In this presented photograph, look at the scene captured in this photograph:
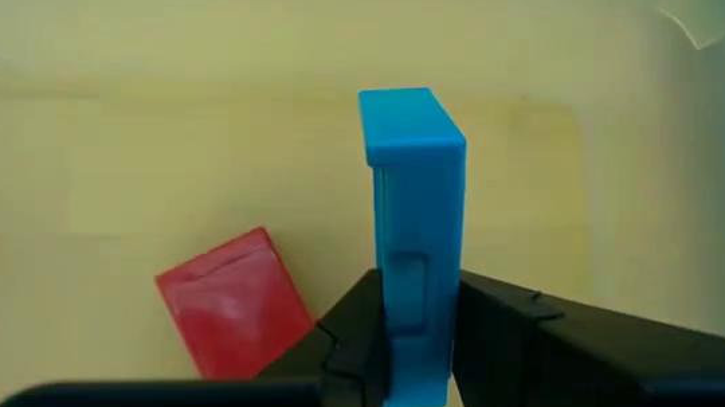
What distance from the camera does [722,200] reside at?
0.159 meters

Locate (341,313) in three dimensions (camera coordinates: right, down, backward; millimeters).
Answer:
(-4, 20, -78)

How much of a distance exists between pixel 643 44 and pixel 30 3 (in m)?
0.227

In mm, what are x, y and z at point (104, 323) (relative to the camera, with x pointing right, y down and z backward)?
(-81, 38, -138)

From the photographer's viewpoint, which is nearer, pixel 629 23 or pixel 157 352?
pixel 157 352

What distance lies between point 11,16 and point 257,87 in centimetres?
8.5

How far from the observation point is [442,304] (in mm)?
82

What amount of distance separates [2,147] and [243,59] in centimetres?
8.3

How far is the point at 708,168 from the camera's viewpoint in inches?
6.37

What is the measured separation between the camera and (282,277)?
0.414 ft

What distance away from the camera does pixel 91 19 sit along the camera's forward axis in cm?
15.5

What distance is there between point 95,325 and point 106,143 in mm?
60

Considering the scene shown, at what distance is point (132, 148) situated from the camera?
0.149m

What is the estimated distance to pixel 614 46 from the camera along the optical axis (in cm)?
16.9

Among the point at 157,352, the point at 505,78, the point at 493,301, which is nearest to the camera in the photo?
the point at 493,301

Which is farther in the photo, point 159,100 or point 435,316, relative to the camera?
point 159,100

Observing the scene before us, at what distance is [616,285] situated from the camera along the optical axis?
0.151 meters

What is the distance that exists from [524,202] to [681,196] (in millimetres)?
62

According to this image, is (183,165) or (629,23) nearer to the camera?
(183,165)

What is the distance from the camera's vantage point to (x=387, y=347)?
0.087 meters

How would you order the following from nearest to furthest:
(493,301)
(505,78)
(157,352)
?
(493,301)
(157,352)
(505,78)

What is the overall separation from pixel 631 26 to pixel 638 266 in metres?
0.096

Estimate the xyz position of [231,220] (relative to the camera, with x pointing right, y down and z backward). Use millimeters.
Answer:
(-44, 6, -147)
